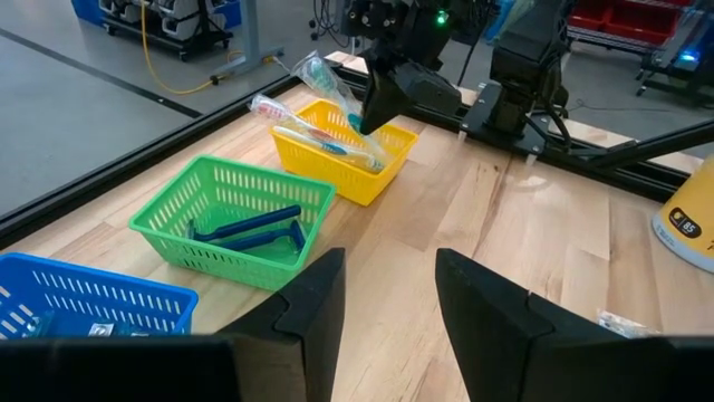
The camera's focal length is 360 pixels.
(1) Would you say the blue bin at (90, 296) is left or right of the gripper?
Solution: Going by the photo, left.
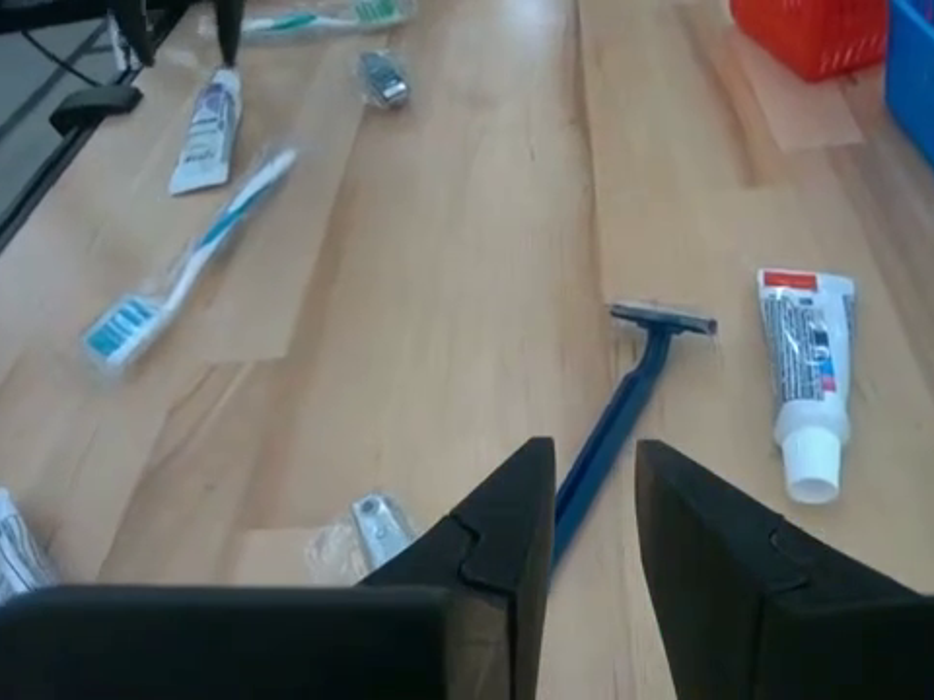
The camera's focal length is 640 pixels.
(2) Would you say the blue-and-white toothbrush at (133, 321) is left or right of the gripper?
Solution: Going by the photo, left.
